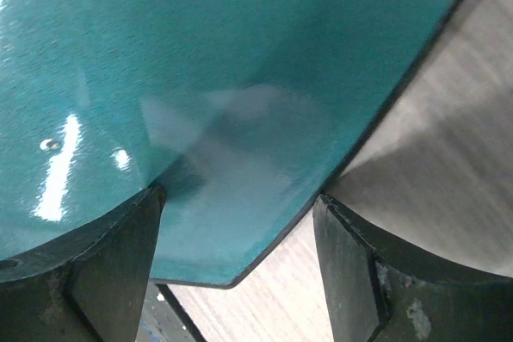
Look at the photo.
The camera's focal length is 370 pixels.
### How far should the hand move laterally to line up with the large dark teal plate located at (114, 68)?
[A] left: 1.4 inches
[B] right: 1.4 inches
[A] left: 1.4 inches

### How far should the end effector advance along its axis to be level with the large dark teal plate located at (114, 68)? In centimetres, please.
0.9 centimetres

